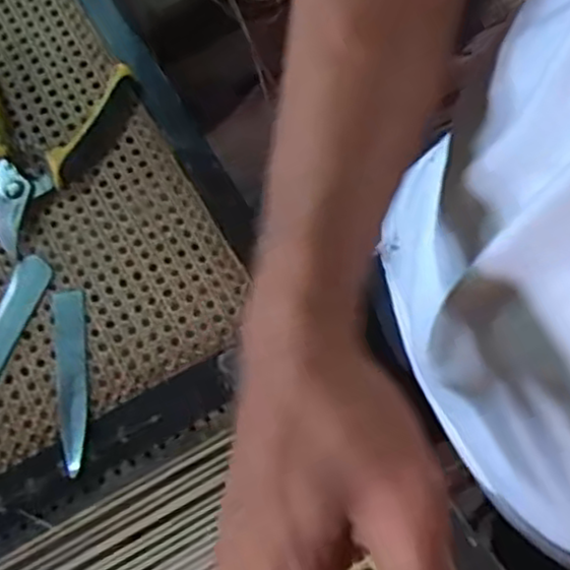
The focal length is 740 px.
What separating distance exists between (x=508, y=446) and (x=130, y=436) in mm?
289

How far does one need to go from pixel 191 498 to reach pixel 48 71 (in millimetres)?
386

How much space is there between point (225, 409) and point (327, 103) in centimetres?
31.9

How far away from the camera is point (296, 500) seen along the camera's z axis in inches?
9.67

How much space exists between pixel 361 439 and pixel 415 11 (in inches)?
7.61

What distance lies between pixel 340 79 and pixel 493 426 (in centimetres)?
19.9

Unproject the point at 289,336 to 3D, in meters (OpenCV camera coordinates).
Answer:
(0.002, 0.018, 0.263)

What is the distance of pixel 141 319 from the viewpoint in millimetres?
585

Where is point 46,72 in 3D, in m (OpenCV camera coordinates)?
(-0.210, -0.187, 0.650)

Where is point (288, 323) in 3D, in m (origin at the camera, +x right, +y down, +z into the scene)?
(0.001, 0.014, 0.263)

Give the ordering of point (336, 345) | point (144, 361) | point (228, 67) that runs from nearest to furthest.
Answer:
point (336, 345), point (144, 361), point (228, 67)

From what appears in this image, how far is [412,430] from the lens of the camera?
0.854ft

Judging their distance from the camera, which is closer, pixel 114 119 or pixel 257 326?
pixel 257 326

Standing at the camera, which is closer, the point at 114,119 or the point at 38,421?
the point at 38,421

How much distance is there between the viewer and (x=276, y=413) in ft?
0.843

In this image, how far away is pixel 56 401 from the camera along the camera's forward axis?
56.4cm

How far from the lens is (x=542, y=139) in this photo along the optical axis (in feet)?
0.841

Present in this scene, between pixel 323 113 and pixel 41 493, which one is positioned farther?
pixel 41 493

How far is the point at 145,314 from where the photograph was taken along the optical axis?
1.919 feet

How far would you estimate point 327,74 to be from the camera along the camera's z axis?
300 millimetres

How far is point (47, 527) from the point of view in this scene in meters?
0.536

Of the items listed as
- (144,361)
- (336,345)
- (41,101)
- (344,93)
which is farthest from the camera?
(41,101)

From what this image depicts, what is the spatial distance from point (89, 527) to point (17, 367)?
0.136 metres
